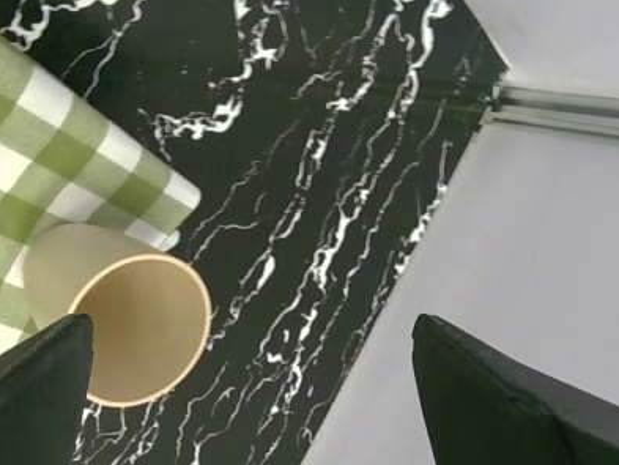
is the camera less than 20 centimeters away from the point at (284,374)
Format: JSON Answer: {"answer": false}
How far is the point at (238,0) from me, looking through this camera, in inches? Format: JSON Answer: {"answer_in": 15.7}
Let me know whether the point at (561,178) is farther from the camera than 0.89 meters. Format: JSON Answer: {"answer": false}
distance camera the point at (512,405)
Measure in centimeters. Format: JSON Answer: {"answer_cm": 9.4}
